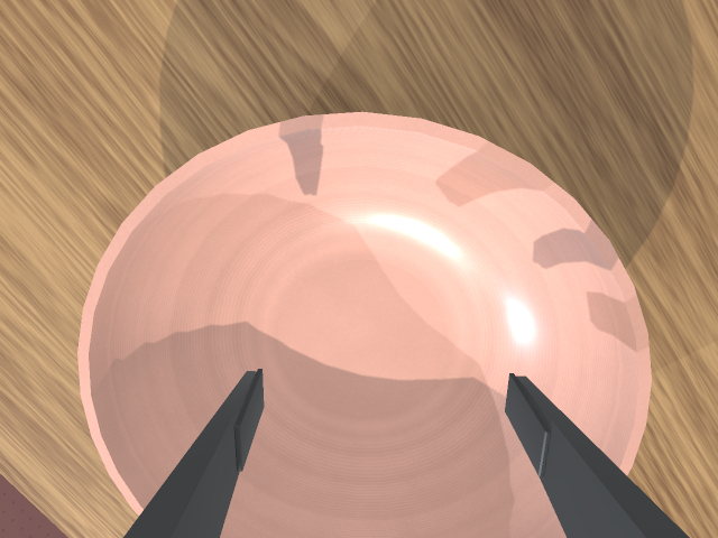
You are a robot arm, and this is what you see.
nearest pick (pixel column 387, row 152, pixel column 497, row 323):
Pixel column 387, row 152.
the bowl at column 361, row 330 depth from viewpoint:
16.7 centimeters.
distance from the bowl at column 361, row 330 to pixel column 387, row 152:
6.7 centimeters.
pixel column 260, row 280 camera depth:
16.2 centimeters.
dist pixel column 21, row 425 to pixel column 497, row 323:
19.2 centimeters.
closer to viewer pixel column 21, row 425 vs pixel column 664, row 45:
Pixel column 664, row 45.
measured depth of pixel column 557, row 10:
13.8 centimeters.
measured distance pixel column 664, row 45 to pixel column 260, row 280:
14.4 centimeters.
